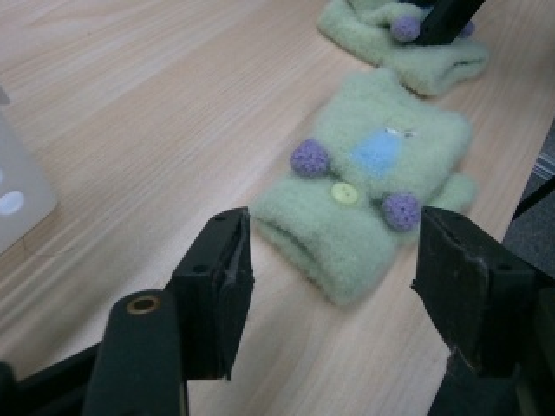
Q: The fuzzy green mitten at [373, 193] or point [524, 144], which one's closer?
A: the fuzzy green mitten at [373, 193]
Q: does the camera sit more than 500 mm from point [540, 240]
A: yep
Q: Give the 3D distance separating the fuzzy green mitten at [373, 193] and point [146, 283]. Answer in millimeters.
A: 96 mm
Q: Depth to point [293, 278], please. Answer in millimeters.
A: 154 mm
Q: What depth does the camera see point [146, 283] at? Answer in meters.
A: 0.146 m
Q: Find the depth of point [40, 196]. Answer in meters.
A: 0.143 m
